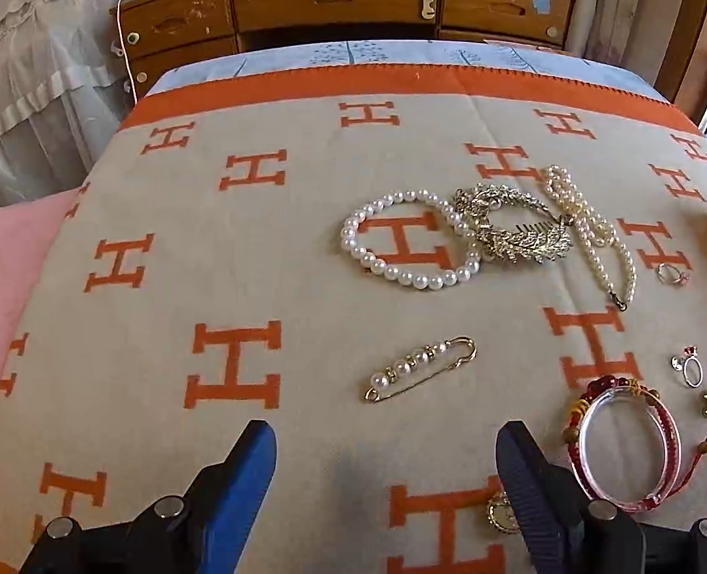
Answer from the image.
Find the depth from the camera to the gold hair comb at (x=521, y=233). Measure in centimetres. About 20.7 centimetres from the camera.
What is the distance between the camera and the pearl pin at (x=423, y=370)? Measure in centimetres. Roughly 17.1 centimetres.
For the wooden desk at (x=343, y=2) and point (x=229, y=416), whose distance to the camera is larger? That would be the wooden desk at (x=343, y=2).
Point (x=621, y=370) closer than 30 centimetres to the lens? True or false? True.
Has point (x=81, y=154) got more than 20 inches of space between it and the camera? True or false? True.
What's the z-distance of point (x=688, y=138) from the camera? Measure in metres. 0.316 metres.
